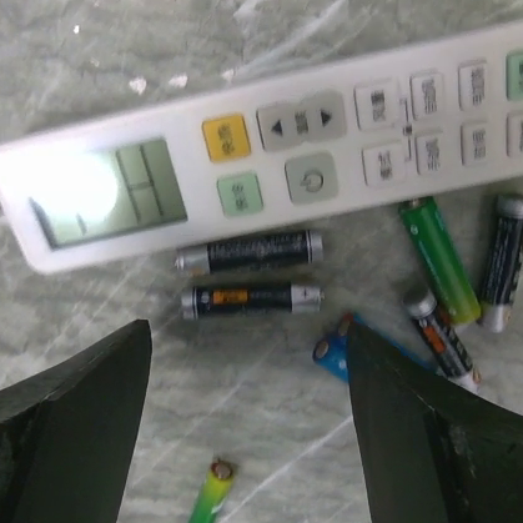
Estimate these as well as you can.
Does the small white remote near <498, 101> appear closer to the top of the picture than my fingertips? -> Yes.
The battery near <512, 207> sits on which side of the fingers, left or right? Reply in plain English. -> Hmm, right.
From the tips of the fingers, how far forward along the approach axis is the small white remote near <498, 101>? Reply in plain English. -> 0.023 metres in the pointing direction.
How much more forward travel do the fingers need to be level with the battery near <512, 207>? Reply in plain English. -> 0.022 metres or so.
